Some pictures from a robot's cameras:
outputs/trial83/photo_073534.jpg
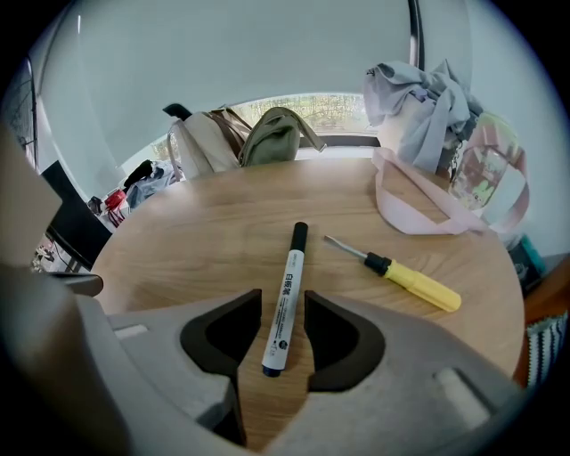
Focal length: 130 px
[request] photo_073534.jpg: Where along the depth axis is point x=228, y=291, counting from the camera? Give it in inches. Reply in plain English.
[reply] In camera coordinates, point x=228, y=291 has a depth of 4.9 in.
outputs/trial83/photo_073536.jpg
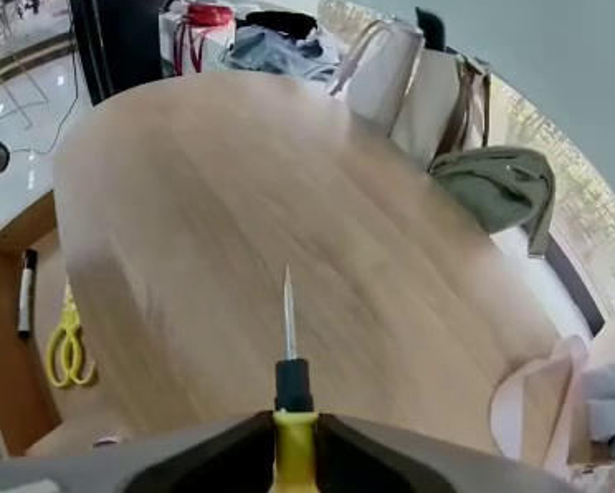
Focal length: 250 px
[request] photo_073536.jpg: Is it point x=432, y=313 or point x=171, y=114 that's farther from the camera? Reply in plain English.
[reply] Of point x=432, y=313 and point x=171, y=114, the one farther from the camera is point x=171, y=114.
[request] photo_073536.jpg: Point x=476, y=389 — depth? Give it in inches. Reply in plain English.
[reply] From the lens, point x=476, y=389 is about 7.9 in away.
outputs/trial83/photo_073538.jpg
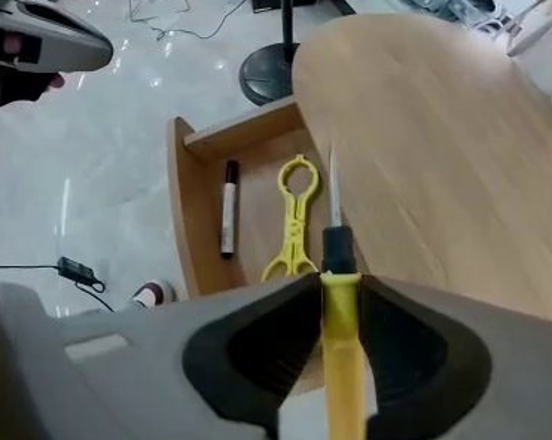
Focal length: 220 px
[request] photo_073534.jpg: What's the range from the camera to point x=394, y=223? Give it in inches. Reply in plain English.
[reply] The picture puts point x=394, y=223 at a depth of 5.6 in.
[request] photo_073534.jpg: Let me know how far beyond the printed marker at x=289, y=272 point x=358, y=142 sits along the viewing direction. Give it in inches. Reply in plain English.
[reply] From the viewpoint, point x=358, y=142 is farther than the printed marker at x=289, y=272 by approximately 15.9 in.
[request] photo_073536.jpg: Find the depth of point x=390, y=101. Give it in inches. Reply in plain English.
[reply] Along the camera's viewing axis, point x=390, y=101 is 17.1 in out.
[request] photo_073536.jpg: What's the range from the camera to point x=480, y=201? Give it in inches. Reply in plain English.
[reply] As far as I can tell, point x=480, y=201 is 13.8 in from the camera.
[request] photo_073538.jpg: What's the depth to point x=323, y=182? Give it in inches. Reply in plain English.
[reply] From the lens, point x=323, y=182 is about 12.6 in away.
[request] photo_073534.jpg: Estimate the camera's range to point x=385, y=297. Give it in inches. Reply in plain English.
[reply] The camera is separated from point x=385, y=297 by 3.8 in.
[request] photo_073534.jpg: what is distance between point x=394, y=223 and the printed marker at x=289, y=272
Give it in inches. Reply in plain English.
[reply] The estimated distance from the printed marker at x=289, y=272 to point x=394, y=223 is 5.7 in.
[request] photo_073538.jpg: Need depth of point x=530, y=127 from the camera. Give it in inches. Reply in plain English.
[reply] Point x=530, y=127 has a depth from the camera of 7.3 in.
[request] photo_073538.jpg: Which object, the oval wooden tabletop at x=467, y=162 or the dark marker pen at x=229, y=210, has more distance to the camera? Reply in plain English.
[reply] For the oval wooden tabletop at x=467, y=162 versus the dark marker pen at x=229, y=210, the deeper object is the dark marker pen.
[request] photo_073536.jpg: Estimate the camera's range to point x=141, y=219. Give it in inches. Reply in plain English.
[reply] The camera depth at point x=141, y=219 is 8.9 in.
